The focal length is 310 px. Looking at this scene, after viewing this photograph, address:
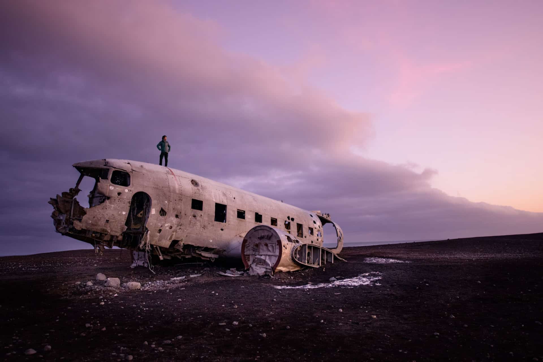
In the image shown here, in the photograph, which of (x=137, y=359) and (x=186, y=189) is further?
(x=186, y=189)

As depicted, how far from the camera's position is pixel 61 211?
12.2 m

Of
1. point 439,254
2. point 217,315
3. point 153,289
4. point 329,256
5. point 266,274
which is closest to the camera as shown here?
point 217,315

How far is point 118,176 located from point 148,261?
458cm

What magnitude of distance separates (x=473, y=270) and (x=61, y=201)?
19213 mm

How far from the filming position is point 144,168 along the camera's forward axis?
14.9 meters

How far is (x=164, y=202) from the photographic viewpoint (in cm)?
1476

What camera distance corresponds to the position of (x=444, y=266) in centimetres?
1692

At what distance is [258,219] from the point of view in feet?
65.1

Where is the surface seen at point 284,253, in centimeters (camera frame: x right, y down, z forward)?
(64, 367, 1554)

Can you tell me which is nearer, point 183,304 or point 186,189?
point 183,304

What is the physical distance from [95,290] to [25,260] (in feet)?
80.6

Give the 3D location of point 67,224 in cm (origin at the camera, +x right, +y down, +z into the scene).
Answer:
(-810, 173, 1217)

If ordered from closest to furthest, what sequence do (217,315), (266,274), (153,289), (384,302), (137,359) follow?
(137,359) < (217,315) < (384,302) < (153,289) < (266,274)

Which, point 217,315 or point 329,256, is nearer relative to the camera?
point 217,315

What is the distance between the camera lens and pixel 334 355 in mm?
5863

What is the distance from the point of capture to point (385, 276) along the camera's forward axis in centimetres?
1473

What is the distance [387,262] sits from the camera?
20.1 m

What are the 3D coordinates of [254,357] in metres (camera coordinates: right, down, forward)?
(-0.31, 3.27, 5.70)

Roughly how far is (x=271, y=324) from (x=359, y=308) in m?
3.33

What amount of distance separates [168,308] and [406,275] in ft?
36.5

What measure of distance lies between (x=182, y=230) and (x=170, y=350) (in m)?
9.77

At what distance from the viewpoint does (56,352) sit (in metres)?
5.62
